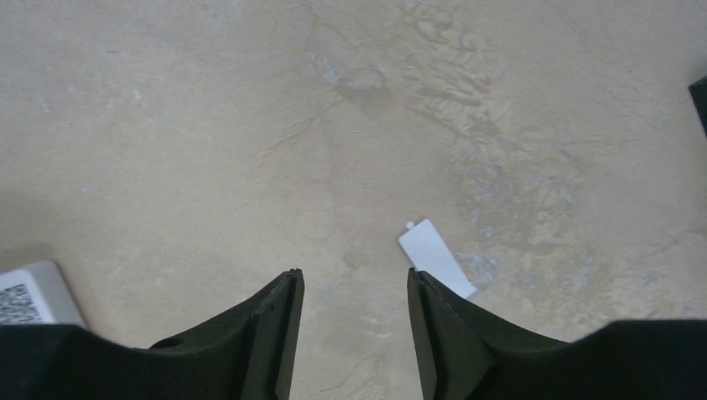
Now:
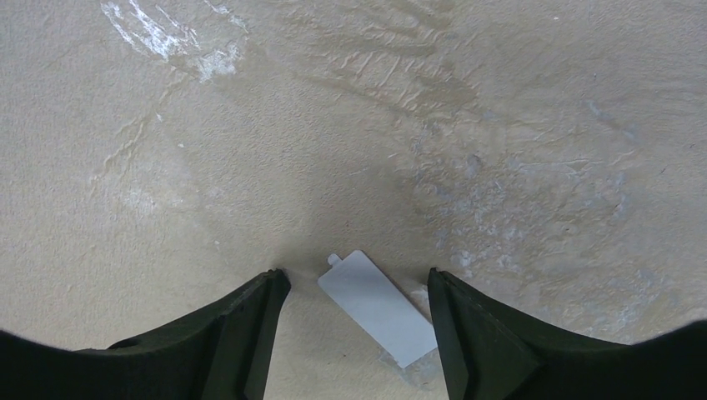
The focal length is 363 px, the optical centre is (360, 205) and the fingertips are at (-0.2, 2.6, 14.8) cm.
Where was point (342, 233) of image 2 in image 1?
[417, 207]
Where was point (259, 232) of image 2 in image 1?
[365, 202]
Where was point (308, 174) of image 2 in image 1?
[403, 166]
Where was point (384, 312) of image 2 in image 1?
[438, 266]
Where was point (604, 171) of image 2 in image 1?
[565, 182]
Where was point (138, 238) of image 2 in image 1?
[281, 199]
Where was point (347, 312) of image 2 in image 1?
[414, 264]
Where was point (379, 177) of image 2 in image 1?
[444, 172]
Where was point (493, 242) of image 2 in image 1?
[505, 221]
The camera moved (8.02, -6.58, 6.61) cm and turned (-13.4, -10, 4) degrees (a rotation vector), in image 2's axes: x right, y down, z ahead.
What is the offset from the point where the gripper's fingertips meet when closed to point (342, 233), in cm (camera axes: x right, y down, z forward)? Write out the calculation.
Match in image 1: (417, 207)
Lens distortion: small
With the camera's turn undone = (417, 207) rotated by (13.4, 10, -4) degrees = (484, 112)
Parallax in x = 484 - 342 = 142 px
Pixels from centre = 484 - 360 = 124 px
Depth = (focal length * move right - pixels from centre * move ahead) / parallax = (363 * 8.02 - 124 * 6.61) / 142 = (2911.26 - 819.64) / 142 = 2091.62 / 142 = 14.7 cm
Right of the camera = (x - centre x) * depth / focal length = (342 - 360) * 14.7 / 363 = -0.7 cm
Down from the camera = (y - centre y) * depth / focal length = (233 - 205) * 14.7 / 363 = 1.1 cm
From the fingertips = (right, down, depth) - fingertips = (-0.7, 1.1, 14.7) - (-0.2, 2.6, 14.8) = (-0.5, -1.5, -0.1) cm
Between the fingers? maybe
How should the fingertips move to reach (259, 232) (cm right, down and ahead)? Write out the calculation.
Match in image 1: (365, 202)
Lens distortion: small
With the camera's turn undone = (365, 202) rotated by (13.4, 10, -4) degrees = (427, 112)
Parallax in x = 427 - 259 = 168 px
Pixels from centre = 427 - 360 = 67 px
Depth = (focal length * move right - pixels from centre * move ahead) / parallax = (363 * 8.02 - 67 * 6.61) / 168 = (2911.26 - 442.87) / 168 = 2468.39 / 168 = 14.7 cm
Right of the camera = (x - centre x) * depth / focal length = (259 - 360) * 14.7 / 363 = -4.1 cm
Down from the camera = (y - centre y) * depth / focal length = (232 - 205) * 14.7 / 363 = 1.1 cm
From the fingertips = (right, down, depth) - fingertips = (-4.1, 1.1, 14.7) - (-0.2, 2.6, 14.8) = (-3.9, -1.5, -0.1) cm
Between the fingers? maybe
